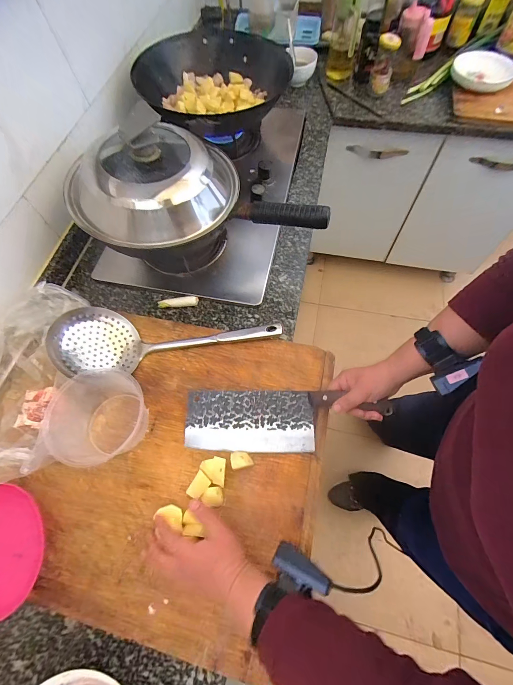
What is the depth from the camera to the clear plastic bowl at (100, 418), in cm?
47.0
